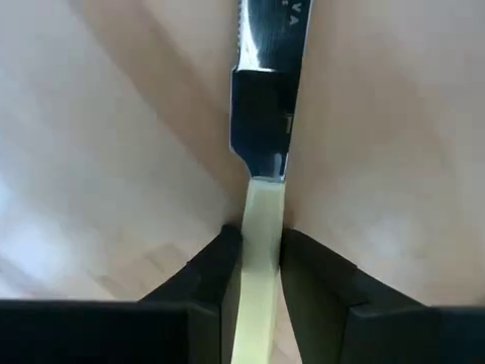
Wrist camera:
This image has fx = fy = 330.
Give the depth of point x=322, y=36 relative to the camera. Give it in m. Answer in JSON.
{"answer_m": 0.065}
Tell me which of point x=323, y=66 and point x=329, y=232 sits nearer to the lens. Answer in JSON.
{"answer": "point x=323, y=66"}
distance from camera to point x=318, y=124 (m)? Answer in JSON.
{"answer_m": 0.075}
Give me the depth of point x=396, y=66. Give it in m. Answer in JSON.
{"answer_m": 0.068}
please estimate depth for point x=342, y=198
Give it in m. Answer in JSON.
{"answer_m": 0.086}
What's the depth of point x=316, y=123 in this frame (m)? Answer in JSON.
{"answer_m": 0.075}
